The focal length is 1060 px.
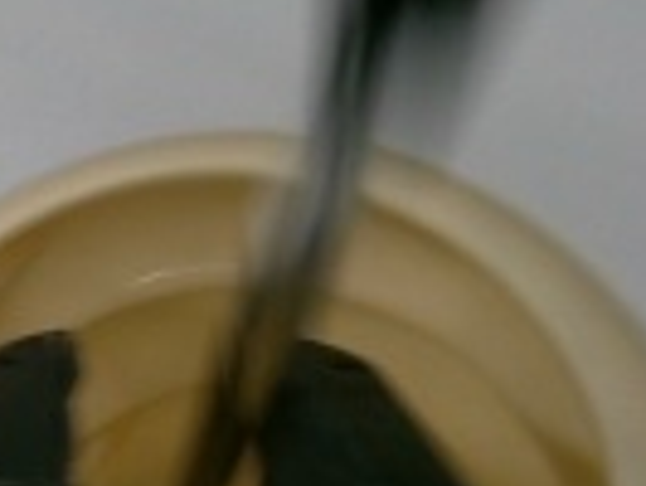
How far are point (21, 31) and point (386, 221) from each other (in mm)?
186

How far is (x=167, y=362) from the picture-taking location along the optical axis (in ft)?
0.492

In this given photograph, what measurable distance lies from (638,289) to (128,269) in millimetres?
127

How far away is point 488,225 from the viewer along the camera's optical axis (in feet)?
0.395

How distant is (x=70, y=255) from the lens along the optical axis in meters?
0.131

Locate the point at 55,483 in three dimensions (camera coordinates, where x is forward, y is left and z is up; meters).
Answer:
(0.076, 0.020, -0.018)

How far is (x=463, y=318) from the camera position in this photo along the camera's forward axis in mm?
129

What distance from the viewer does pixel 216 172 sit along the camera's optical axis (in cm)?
11.4

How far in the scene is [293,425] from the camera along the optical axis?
9.0 centimetres

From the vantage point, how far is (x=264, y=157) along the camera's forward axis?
4.32 inches

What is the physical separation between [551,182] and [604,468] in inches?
5.17

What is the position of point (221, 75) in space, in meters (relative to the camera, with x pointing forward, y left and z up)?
(0.253, 0.024, 0.039)

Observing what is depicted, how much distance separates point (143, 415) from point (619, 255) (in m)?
0.111

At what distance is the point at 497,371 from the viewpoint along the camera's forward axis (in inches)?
5.14

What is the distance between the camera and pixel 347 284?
125mm

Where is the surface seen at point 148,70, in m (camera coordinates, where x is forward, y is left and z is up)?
(0.255, 0.042, 0.041)

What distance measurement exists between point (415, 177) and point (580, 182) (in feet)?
0.411

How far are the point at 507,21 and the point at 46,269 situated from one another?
15.5 cm
